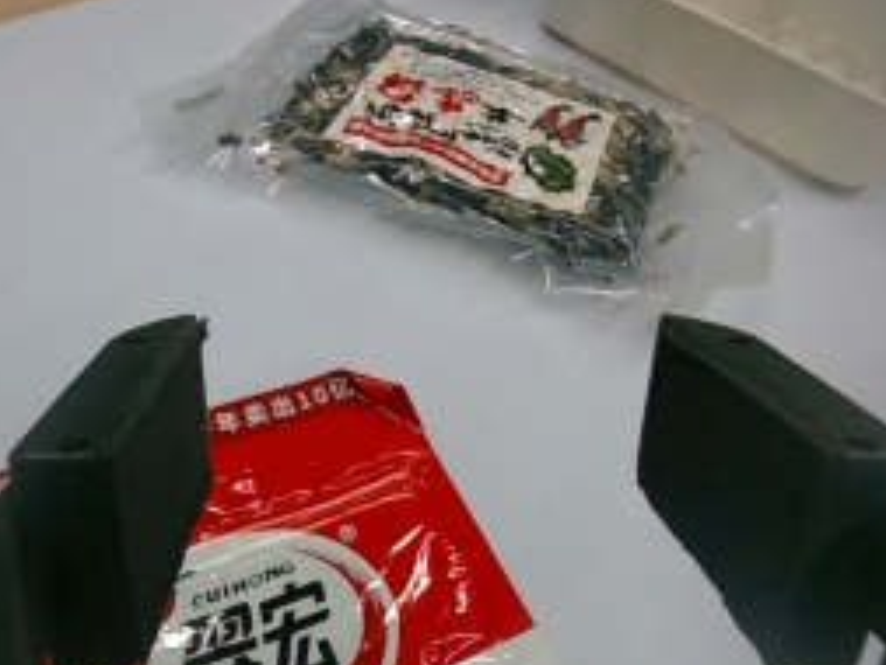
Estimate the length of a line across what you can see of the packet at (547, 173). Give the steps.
Actual span ~ 27.2 cm
Endpoints: (235, 60), (768, 254)
Apparent span = sqrt((768 - 235)**2 + (254 - 60)**2) = 567 px
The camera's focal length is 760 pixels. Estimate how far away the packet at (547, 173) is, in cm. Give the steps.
Distance = focal length * actual span / apparent span = 760 * 27.2 / 567 = 36.5 cm
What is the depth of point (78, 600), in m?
0.08
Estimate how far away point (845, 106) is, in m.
0.36
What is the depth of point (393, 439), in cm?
24.9
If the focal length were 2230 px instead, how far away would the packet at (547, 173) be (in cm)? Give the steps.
Distance = focal length * actual span / apparent span = 2230 * 27.2 / 567 = 107.0 cm
